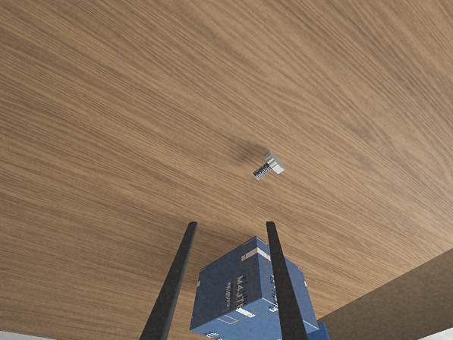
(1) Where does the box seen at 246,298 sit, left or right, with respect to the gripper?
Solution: right
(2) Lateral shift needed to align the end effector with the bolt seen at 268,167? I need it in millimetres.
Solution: 40 millimetres to the right
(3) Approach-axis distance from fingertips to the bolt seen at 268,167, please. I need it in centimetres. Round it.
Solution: 9 centimetres
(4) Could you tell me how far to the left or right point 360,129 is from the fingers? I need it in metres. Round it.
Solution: 0.15 metres to the right
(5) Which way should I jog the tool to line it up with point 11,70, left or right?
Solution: left
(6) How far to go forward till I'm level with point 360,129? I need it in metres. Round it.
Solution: 0.11 metres
